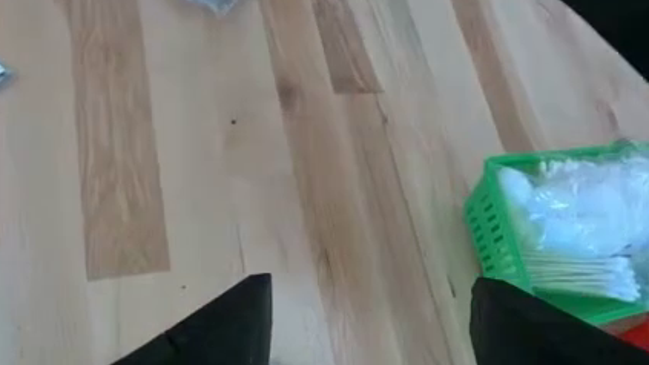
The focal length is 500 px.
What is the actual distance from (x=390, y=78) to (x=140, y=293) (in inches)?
9.56

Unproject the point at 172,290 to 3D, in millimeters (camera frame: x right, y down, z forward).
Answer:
(-89, 63, 290)

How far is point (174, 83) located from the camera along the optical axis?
0.344 m

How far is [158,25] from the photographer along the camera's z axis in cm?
36.0

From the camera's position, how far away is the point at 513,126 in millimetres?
414

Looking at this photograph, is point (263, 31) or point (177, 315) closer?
point (177, 315)

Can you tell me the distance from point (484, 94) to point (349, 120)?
0.127 metres

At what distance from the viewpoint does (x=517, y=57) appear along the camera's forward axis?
1.469 feet

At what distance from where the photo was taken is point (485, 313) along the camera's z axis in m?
0.095

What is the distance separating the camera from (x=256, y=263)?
1.017 feet

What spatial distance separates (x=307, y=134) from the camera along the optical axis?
35.8cm

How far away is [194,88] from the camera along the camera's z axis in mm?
347

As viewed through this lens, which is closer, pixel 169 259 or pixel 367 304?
pixel 169 259

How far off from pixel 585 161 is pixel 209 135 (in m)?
0.248

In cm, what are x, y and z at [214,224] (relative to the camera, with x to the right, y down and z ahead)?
(-6.9, 2.7, 31.2)

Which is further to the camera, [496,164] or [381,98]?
[381,98]

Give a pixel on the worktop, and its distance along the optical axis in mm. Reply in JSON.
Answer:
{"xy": [217, 160], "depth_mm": 331}

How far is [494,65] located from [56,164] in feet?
1.146
